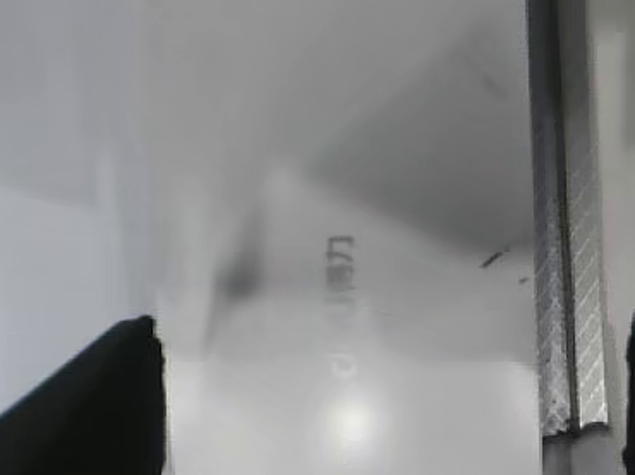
[INFO] estimated 3D distance, pixel [548, 444] to the eraser located at [345, 259]: 6 cm
[INFO] estimated 3D distance, the grey frame rail located at [558, 156] to pixel [550, 444]: 6 cm
[INFO] estimated 3D distance, pixel [416, 443] to pixel [284, 458]: 2 cm
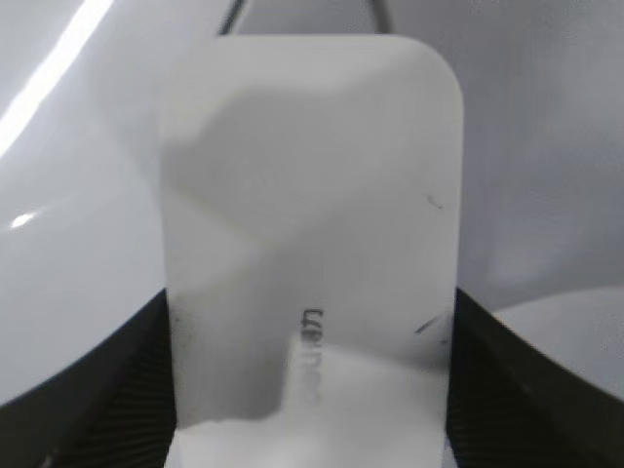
[INFO] estimated 3D distance, the eraser located at [312, 195] to pixel [130, 149]: 8 cm
[INFO] estimated 3D distance, pixel [100, 50] to pixel [412, 25]: 9 cm
[INFO] estimated 3D distance, pixel [352, 29] to pixel [111, 103]: 7 cm
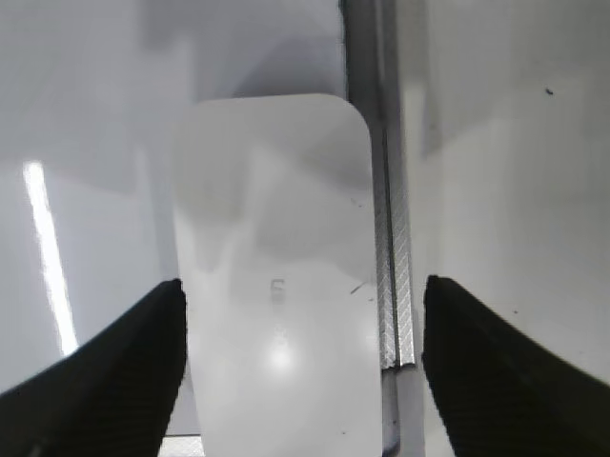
[INFO] estimated 3D distance, pixel [501, 347] to the eraser located at [276, 286]: 8 cm
[INFO] estimated 3D distance, pixel [66, 292] to pixel [140, 424]: 12 cm
[INFO] estimated 3D distance, pixel [414, 230] to pixel [288, 392]: 8 cm
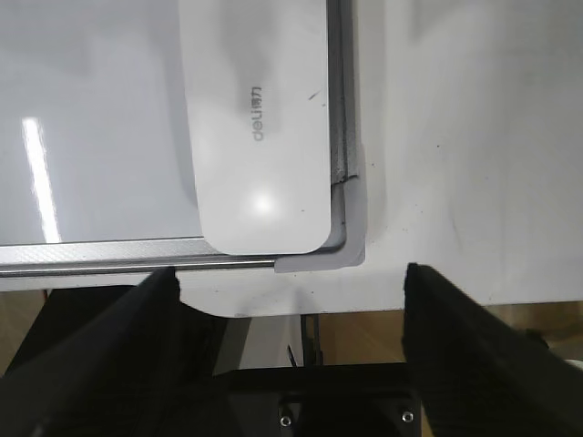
[INFO] estimated 3D distance, the flat white plastic eraser located at [259, 119] to pixel [62, 229]: 13 cm
[INFO] estimated 3D distance, pixel [453, 117] to pixel [250, 123]: 11 cm
[INFO] estimated 3D distance, pixel [535, 201] to pixel [44, 65]: 26 cm
